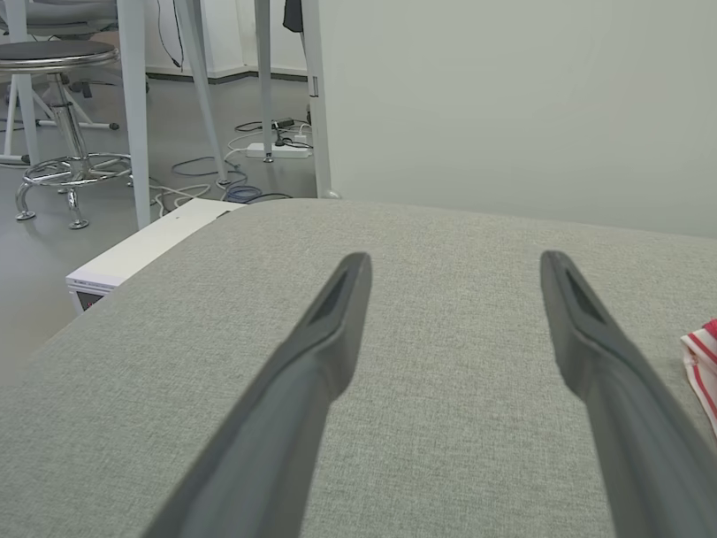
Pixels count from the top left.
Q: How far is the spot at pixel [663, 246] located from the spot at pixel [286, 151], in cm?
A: About 155 cm.
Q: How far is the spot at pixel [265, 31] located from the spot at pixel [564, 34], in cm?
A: About 119 cm.
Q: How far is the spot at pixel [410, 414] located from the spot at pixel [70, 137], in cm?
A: About 146 cm.
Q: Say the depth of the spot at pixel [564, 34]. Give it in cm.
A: About 56 cm.
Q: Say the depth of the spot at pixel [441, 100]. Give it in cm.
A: About 69 cm.
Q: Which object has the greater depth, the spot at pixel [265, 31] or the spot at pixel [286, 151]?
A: The spot at pixel [286, 151].
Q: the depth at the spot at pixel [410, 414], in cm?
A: About 27 cm.
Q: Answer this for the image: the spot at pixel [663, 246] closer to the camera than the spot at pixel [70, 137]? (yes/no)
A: Yes.
